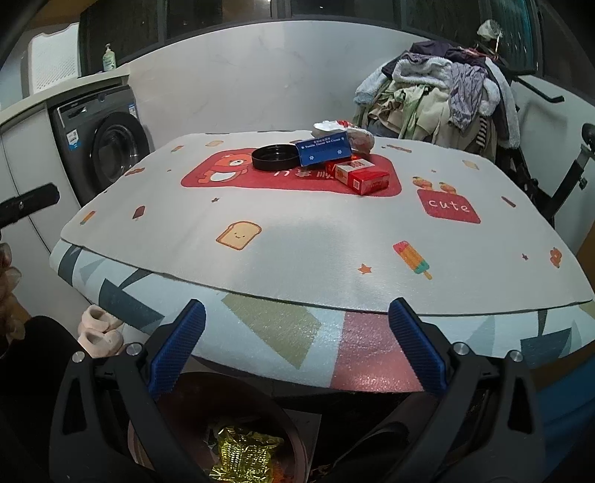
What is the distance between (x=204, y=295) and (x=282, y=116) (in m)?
1.165

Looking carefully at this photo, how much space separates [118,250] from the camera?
0.240m

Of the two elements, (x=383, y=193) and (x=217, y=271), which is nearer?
(x=217, y=271)

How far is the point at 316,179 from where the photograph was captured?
0.343 m

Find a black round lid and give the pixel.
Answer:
(274, 157)

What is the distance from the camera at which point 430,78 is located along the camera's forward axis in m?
0.609

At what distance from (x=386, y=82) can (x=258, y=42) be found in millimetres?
665

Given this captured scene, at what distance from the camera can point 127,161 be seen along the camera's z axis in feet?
3.181

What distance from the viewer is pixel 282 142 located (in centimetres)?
50.2

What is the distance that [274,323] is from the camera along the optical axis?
0.170 metres

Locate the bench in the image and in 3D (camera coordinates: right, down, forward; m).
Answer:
(298, 238), at (0.000, 0.000, 0.240)

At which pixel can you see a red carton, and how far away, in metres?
[363, 177], 0.293 metres

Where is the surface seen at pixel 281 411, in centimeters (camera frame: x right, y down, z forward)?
(-2.1, 22.2, 23.0)

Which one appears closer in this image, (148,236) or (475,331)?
(475,331)

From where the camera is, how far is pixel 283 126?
1.151 m

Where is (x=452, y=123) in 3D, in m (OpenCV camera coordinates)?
(0.527, -0.390, 0.576)

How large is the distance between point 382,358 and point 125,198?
47.7cm

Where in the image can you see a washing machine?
(108,145)

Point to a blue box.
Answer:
(324, 151)

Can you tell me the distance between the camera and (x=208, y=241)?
243 millimetres

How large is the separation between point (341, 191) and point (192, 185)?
0.246 meters

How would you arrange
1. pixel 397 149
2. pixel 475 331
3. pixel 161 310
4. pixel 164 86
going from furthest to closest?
pixel 164 86 → pixel 397 149 → pixel 161 310 → pixel 475 331
